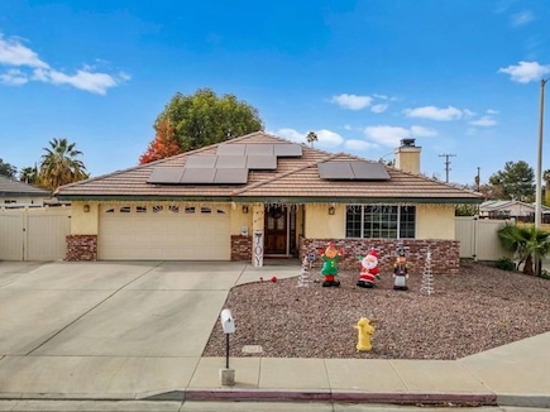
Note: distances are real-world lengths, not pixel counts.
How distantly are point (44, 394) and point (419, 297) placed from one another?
8.57 meters

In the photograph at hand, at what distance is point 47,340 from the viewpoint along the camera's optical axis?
297 inches

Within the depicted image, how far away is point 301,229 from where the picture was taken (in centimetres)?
1718

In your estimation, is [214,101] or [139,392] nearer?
[139,392]

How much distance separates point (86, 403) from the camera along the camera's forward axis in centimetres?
536

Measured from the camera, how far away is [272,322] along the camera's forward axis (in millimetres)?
8451

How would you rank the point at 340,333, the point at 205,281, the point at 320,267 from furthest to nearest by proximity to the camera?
the point at 320,267
the point at 205,281
the point at 340,333

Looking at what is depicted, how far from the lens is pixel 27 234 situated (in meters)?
15.9

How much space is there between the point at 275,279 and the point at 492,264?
9.71 metres

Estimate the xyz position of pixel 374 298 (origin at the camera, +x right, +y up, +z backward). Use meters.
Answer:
(2.52, -2.35, -10.48)

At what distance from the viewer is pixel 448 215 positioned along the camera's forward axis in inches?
575

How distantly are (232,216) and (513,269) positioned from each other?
11015 mm

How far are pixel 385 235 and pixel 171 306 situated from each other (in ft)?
26.9

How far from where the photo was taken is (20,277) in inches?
497

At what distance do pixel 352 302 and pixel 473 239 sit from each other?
9.31m

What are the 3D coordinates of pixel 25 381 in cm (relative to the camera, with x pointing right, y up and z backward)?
(-362, -254, -594)

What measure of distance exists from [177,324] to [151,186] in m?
8.54

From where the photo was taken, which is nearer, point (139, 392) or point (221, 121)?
point (139, 392)

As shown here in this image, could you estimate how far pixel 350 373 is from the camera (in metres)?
6.16

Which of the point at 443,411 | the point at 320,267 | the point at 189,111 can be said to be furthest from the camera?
the point at 189,111

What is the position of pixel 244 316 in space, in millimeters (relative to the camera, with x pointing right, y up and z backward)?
(-651, -2373, -8855)

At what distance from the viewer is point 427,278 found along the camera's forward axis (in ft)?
37.6

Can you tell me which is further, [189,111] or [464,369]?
[189,111]
